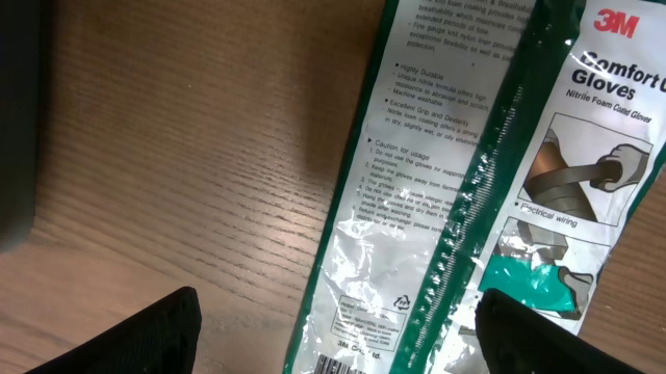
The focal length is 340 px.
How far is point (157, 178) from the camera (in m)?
0.17
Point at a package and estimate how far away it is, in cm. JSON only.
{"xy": [503, 161], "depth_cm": 14.4}
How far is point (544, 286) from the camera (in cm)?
15.3
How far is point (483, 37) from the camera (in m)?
0.13
